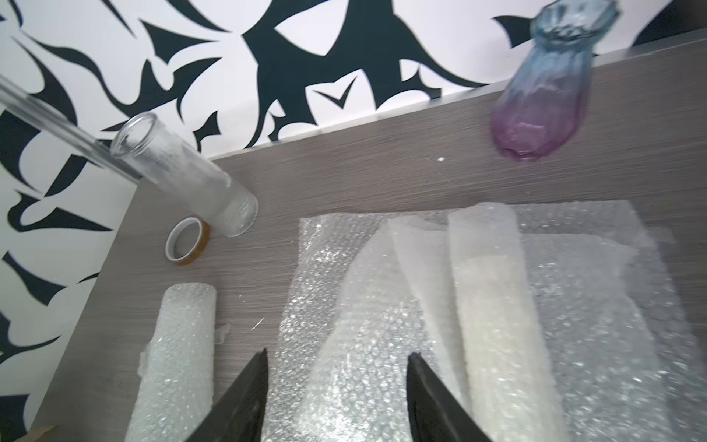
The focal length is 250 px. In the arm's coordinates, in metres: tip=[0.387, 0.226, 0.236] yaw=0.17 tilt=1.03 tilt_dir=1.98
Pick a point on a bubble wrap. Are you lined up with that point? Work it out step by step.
Bubble wrap: pixel (175, 393)
Spot straight below the gripper: (414, 371)
Gap right in the image ≈ -0.263 m
Gap up in the image ≈ -0.025 m
Image right, in the arm's axes = (cos(yaw), sin(yaw)) = (cos(0.17), sin(0.17)) = (0.986, 0.169)
Image up, in the arm's axes = (-sin(yaw), cos(yaw)) = (-0.169, 0.986)
Move = gap right × image right + gap up × image up = -0.263 × (0.986, 0.169) + (-0.025) × (-0.169, 0.986) = (-0.255, -0.069) m
Goal = tip + move = (0.387, 0.226) + (-0.255, -0.069) = (0.132, 0.157) m
Distance to move = √((-0.255)² + (-0.069)²) = 0.264 m
Lined up (within 0.02 m)? 0.264 ≥ 0.02, so no
